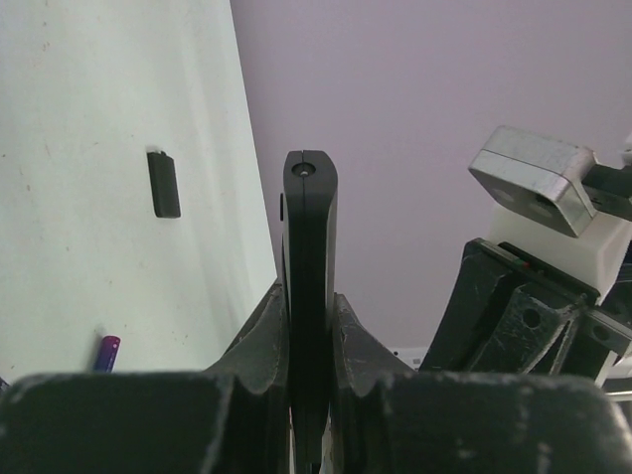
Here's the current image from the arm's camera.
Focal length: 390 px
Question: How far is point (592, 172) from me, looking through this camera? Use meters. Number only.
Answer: 0.143

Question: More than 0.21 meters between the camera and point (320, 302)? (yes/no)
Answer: No.

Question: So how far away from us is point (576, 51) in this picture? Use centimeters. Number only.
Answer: 69.1

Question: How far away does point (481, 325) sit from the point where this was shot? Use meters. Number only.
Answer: 0.184

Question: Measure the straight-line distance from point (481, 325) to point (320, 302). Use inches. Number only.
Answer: 4.8

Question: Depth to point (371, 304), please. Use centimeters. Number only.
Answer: 82.9

